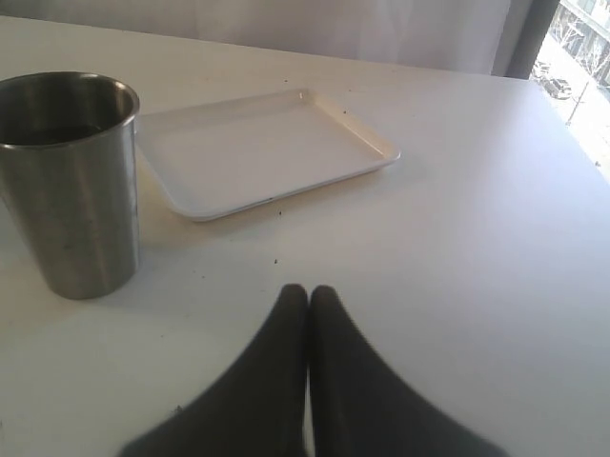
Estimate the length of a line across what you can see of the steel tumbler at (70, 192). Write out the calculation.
Physical size ≈ 14.2 cm
Edges: (70, 71), (70, 298)
Apparent size = 298 − 71 = 227 px
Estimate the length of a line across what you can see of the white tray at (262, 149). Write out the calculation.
Physical size ≈ 23.3 cm
Edges: (153, 171), (373, 132)
Apparent size = √((373 − 153)² + (171 − 132)²) = 223 px
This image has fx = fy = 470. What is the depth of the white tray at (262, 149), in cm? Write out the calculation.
Depth = focal length × physical size ÷ apparent size = 470 × 23.3 ÷ 223 = 49.1 cm
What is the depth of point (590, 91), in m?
1.840
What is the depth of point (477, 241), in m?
0.391
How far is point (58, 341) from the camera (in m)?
0.281
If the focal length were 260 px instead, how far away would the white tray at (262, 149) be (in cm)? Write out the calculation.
Depth = focal length × physical size ÷ apparent size = 260 × 23.3 ÷ 223 = 27.2 cm
